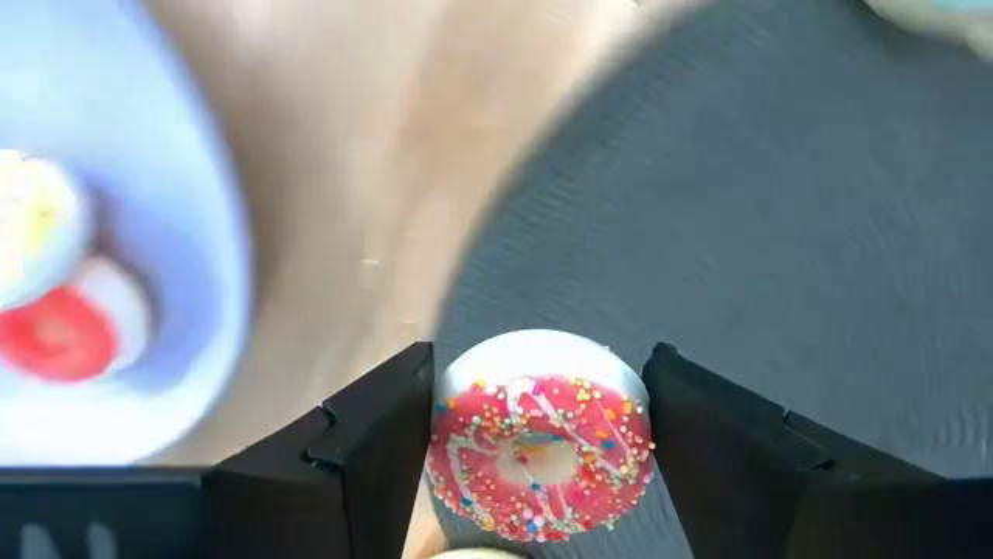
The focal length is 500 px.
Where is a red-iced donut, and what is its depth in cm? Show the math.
Position in the image: (539, 452)
Edge pixels: (432, 436), (650, 436)
Size in the image = 650 - 432 = 218 px
True size ≈ 4.1 cm
Depth = focal length · true size / size in the image = 500 · 4.1 / 218 = 9.4 cm
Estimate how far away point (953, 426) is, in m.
0.195
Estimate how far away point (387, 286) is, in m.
0.176
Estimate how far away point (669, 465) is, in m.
0.092
